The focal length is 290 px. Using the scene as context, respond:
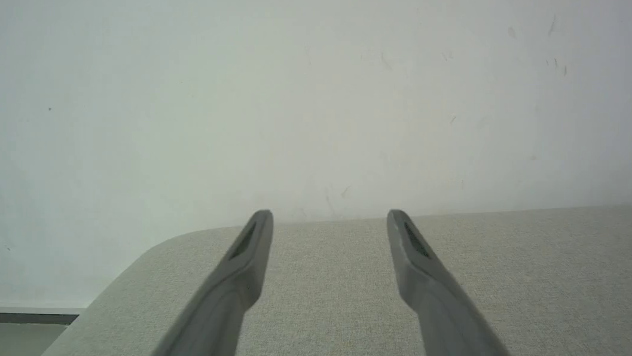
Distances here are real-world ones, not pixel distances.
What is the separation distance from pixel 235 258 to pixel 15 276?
96.6 cm

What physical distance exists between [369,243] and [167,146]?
40.4cm

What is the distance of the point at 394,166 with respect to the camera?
530mm

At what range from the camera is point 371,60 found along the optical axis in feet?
1.501

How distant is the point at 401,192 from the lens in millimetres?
552

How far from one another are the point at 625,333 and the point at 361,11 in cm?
46.8

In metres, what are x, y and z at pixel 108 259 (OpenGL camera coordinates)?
(-0.455, -0.179, -0.671)

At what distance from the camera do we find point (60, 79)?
50.9 cm

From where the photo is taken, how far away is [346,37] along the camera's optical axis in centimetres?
44.7

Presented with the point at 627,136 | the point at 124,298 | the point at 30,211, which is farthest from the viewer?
the point at 30,211

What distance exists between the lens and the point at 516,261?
0.927 feet

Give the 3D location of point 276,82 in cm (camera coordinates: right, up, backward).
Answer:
(-6.4, 15.6, -48.4)

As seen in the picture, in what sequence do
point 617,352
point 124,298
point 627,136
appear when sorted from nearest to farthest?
point 617,352, point 124,298, point 627,136

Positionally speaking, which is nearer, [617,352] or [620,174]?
[617,352]

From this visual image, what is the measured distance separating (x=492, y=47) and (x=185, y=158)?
555 mm

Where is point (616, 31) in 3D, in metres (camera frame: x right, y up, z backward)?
(0.475, 0.234, -0.403)

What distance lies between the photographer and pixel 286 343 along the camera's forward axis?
0.255 m

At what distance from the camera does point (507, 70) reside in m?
0.446

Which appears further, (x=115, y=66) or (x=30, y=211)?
(x=30, y=211)

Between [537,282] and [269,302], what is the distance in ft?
0.849

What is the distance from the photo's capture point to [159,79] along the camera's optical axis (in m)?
0.496

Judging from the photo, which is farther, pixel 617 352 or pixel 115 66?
pixel 115 66

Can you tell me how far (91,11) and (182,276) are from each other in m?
0.429
